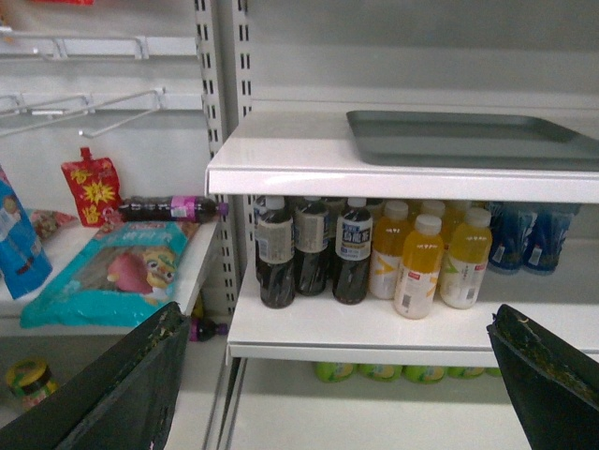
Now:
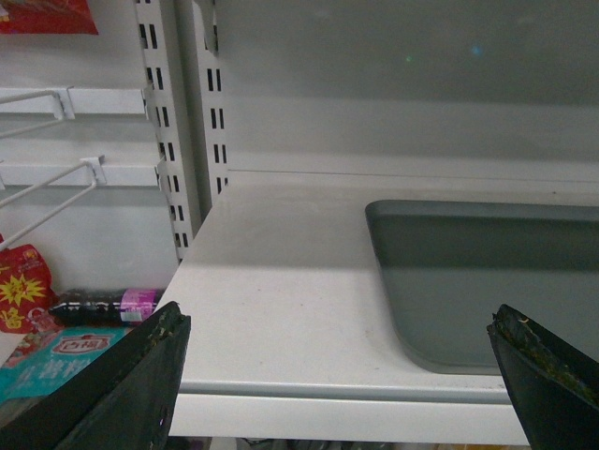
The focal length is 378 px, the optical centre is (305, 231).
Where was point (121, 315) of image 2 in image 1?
[171, 212]
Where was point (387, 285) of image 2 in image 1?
[357, 143]
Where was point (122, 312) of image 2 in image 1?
[172, 210]
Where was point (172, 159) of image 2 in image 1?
[212, 93]
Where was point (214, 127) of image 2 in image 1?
[243, 68]
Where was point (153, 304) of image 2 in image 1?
[195, 204]
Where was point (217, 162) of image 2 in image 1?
[244, 95]
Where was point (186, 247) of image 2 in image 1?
hidden
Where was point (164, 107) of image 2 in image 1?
[208, 53]
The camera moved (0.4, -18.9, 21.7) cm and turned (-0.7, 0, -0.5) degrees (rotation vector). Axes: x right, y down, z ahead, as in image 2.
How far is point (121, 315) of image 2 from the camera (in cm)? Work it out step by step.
Match in image 1: (171, 212)
Lens distortion: small
Corrected for the turn = (171, 212) rotated by (0.7, 0, 0.5) degrees = (171, 206)
Disparity in y = 206 - 315 = -109 px
Pixels from centre = 206 - 231 = -25 px
Depth = (focal length * move down - pixels from centre * move ahead) / disparity = (378 * (-18.9) - (-25) * 21.7) / (-109) = (-7144.2 - (-542.5)) / (-109) = -6601.7 / (-109) = 60.6 cm
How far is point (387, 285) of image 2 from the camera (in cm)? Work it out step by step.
Match in image 1: (357, 143)
Lens distortion: small
Corrected for the turn = (357, 143) rotated by (0.7, 0, 0.5) degrees = (358, 139)
Disparity in y = 139 - 285 = -146 px
Pixels from centre = 139 - 231 = -92 px
Depth = (focal length * move down - pixels from centre * move ahead) / disparity = (378 * (-18.9) - (-92) * 21.7) / (-146) = (-7144.2 - (-1996.4)) / (-146) = -5147.8 / (-146) = 35.3 cm
